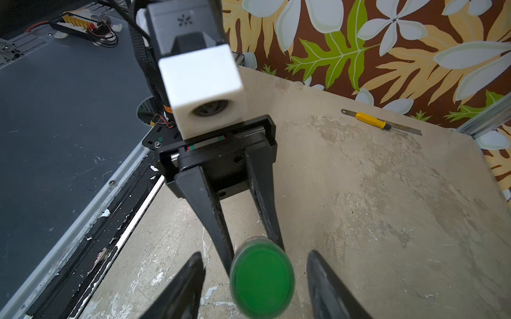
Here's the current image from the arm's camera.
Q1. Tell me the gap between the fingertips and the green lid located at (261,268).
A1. 0.5 cm.

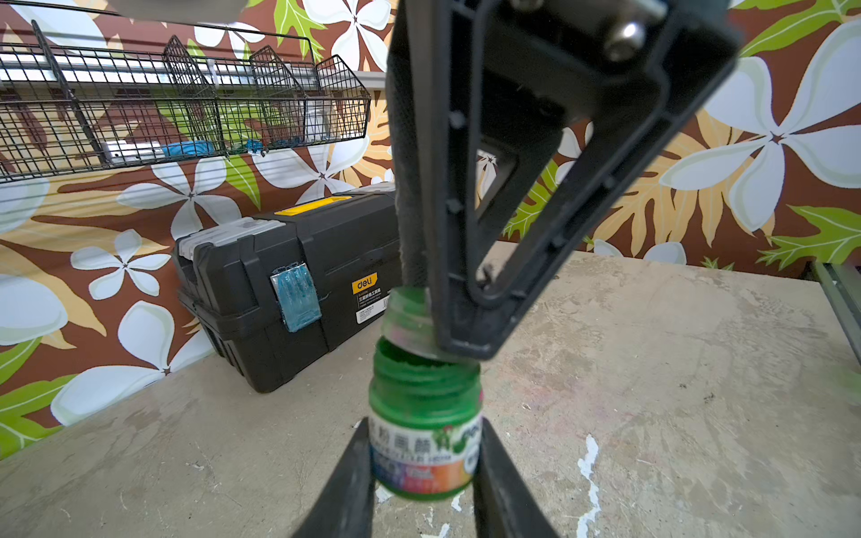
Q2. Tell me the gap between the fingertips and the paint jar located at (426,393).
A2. 3.3 cm.

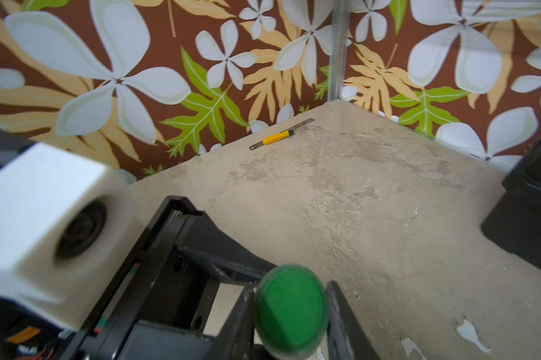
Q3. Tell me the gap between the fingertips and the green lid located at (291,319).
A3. 1.3 cm.

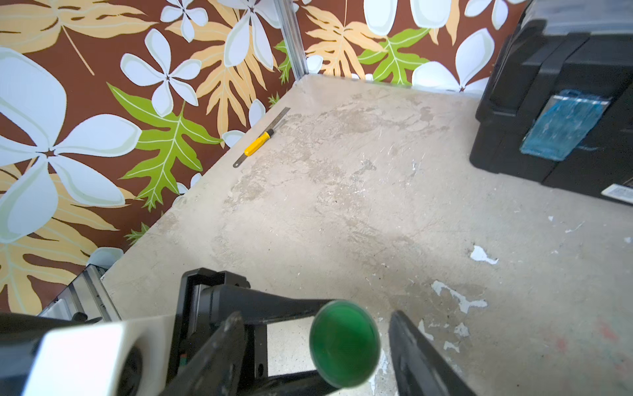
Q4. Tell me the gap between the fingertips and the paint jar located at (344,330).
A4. 1.6 cm.

